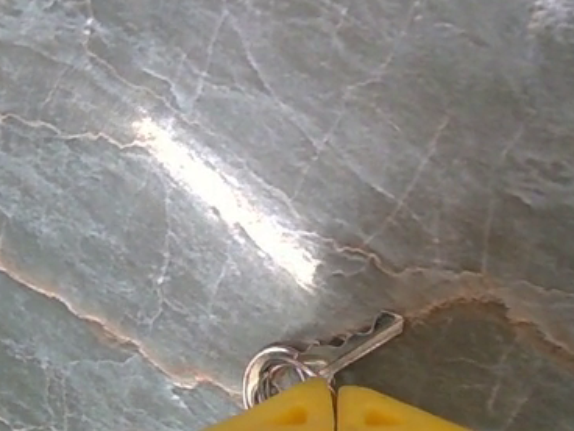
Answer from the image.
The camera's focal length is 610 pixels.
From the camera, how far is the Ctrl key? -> This photo doesn't show any Ctrl key.
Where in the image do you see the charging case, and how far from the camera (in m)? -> I'd need a view that shows the charging case, and this one doesn't.
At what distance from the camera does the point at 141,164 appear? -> Approx. 0.103 m.
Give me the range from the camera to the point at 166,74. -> Approx. 0.098 m.
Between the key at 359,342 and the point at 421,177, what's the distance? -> Approx. 0.029 m.
